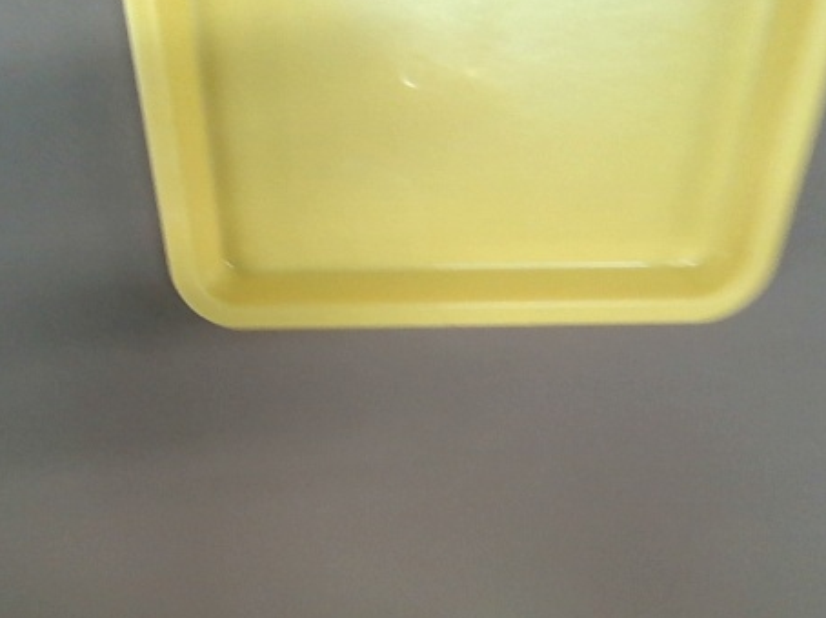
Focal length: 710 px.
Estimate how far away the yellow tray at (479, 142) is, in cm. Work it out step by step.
Physical size ≈ 33.3 cm
Opposite edges: (148, 145), (812, 145)
Size in the image = 812 - 148 = 664 px
Depth = focal length · physical size / size in the image = 710 · 33.3 / 664 = 35.6 cm
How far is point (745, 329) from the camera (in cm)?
42.8
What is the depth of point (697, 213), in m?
0.40
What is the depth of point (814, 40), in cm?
32.6
